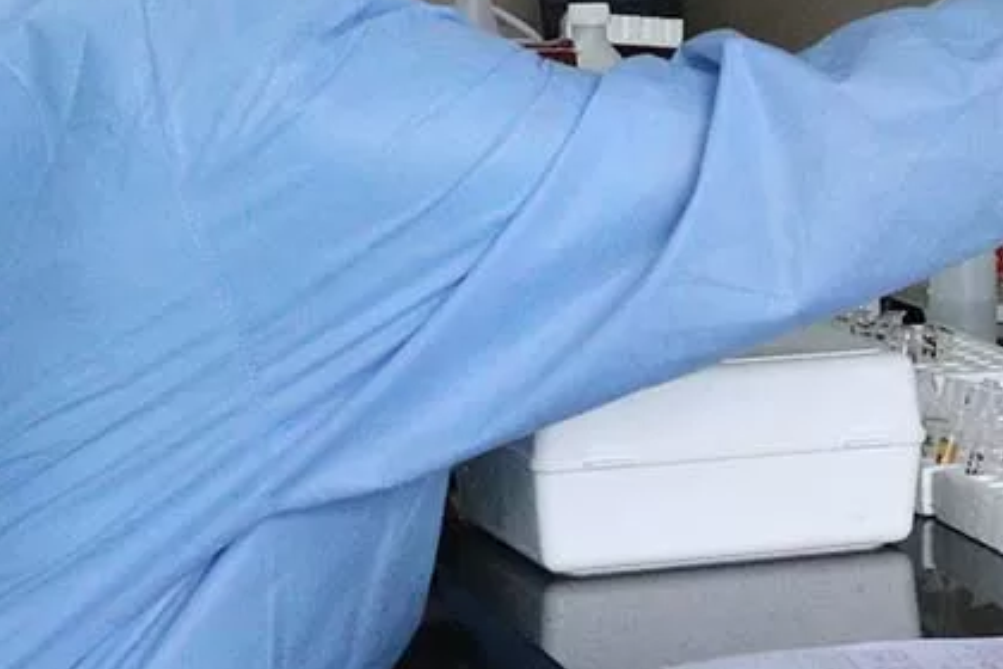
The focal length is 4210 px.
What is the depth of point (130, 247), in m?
1.705
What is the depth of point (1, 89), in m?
1.728
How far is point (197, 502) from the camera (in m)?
1.715
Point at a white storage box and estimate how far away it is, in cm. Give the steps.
Location: (715, 462)
Opposite edges: (464, 514), (915, 424)
Apparent span = √((915 − 464)² + (514 − 424)²) = 460 px
Real span ≈ 20.9 cm
Depth = focal length × real span ÷ apparent span = 4210 × 20.9 ÷ 460 = 191.3 cm
